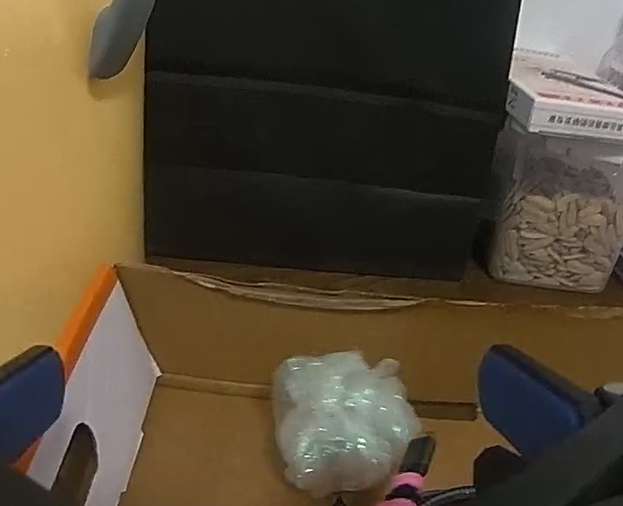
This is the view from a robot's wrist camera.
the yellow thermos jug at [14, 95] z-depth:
25.2 centimeters
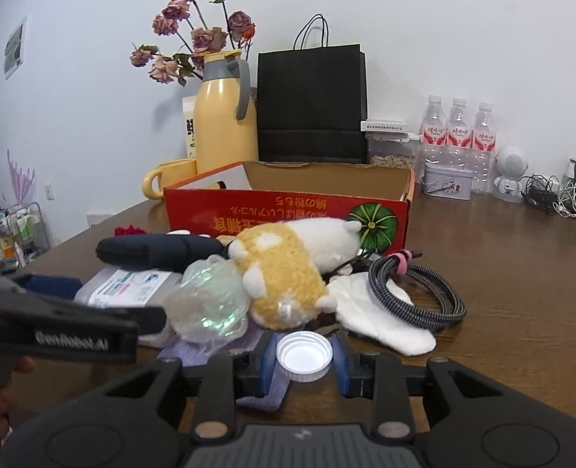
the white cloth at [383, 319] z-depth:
21.2 centimeters
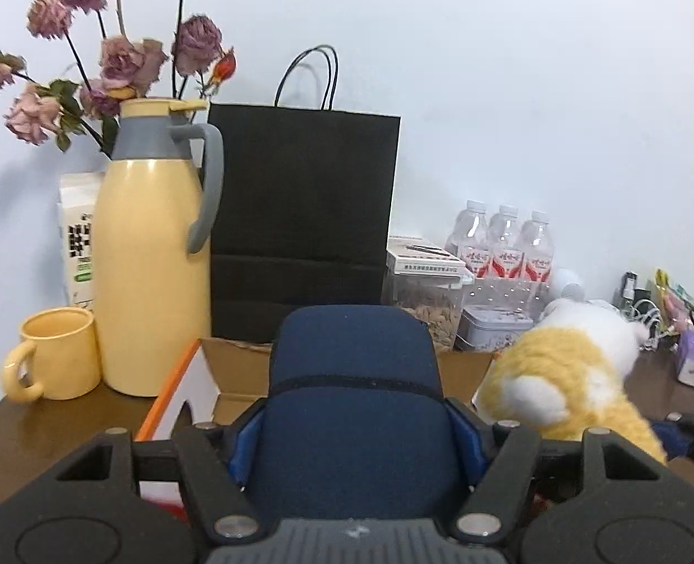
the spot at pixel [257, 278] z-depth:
54.3 centimeters
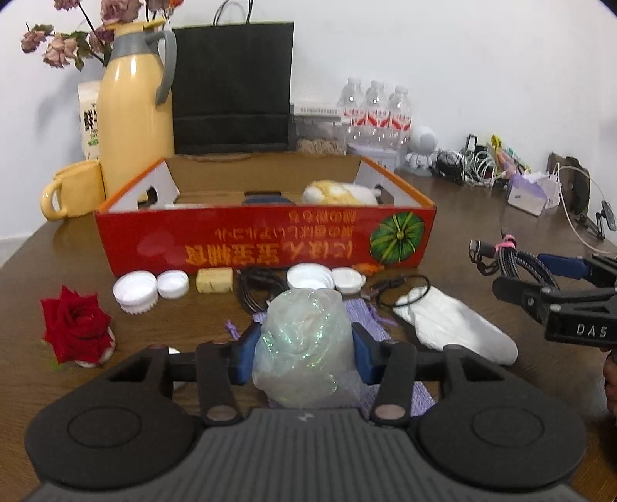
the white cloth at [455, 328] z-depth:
19.1 centimeters
